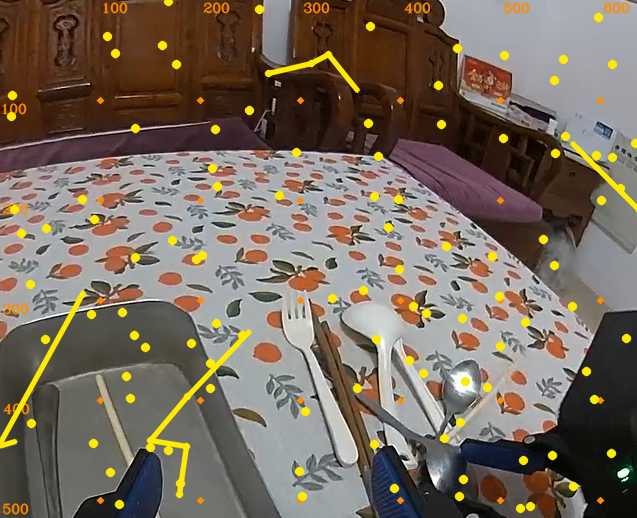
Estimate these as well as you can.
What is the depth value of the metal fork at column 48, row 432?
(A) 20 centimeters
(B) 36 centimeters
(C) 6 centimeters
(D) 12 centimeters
A

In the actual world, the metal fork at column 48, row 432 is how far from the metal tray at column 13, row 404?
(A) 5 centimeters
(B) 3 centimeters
B

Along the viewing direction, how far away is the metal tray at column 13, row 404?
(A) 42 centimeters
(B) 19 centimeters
B

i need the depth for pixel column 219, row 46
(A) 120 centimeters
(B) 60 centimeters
A

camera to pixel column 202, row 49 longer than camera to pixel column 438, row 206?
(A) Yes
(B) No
A

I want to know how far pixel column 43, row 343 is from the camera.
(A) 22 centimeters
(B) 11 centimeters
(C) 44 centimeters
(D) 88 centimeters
A

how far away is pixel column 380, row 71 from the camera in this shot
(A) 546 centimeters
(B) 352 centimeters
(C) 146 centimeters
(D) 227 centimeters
C

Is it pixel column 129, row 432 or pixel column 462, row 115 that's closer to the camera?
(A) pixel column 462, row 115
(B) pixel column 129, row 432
B

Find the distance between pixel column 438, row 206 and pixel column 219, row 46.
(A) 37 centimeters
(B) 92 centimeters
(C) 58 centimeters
B

